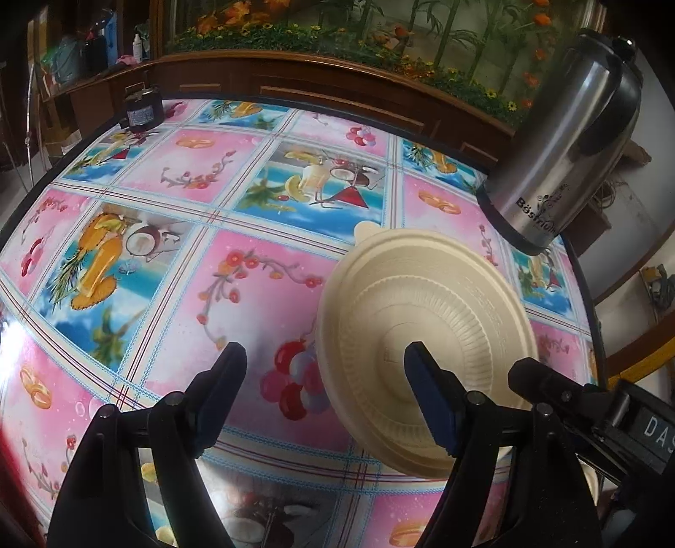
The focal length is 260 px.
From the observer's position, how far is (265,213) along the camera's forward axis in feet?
0.661

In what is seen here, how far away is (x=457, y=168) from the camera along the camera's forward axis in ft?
1.042

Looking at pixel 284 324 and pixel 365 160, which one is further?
pixel 365 160

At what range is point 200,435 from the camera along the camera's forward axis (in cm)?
6.2

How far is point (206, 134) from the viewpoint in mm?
258

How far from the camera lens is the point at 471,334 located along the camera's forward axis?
16.6cm

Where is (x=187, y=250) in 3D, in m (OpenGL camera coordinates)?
(-0.099, 0.019, -0.170)

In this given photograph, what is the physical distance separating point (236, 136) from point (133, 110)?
17.0cm

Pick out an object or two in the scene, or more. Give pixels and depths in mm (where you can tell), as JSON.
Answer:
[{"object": "steel flask", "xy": [565, 143]}, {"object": "dark jar", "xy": [144, 110], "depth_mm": 232}, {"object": "cream bowl", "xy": [426, 333], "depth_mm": 168}, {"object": "table", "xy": [148, 295], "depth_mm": 145}]

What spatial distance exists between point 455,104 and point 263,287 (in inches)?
40.13

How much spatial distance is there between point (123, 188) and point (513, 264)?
0.419m

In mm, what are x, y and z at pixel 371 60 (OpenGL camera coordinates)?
(175, 806, -714)

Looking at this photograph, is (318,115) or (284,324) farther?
(318,115)

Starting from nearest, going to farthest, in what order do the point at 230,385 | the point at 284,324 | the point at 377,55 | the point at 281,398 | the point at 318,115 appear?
the point at 230,385 → the point at 281,398 → the point at 284,324 → the point at 318,115 → the point at 377,55

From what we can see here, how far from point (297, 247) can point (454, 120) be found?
3.256 feet

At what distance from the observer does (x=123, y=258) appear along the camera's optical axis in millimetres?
155

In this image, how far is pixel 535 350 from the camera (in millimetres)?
123

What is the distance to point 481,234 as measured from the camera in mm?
244
